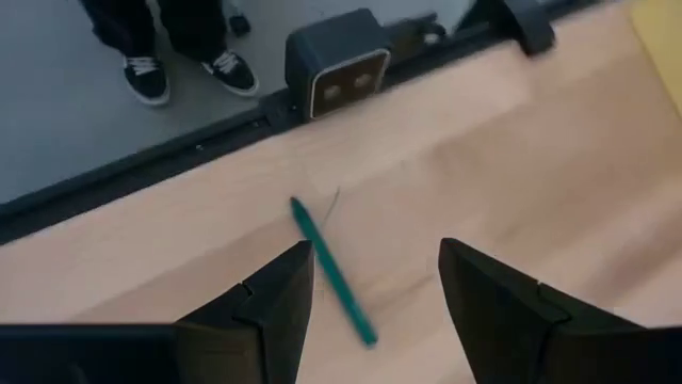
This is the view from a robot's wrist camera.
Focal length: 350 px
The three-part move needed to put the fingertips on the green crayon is 16 millimeters to the left, 48 millimeters down and 59 millimeters forward.
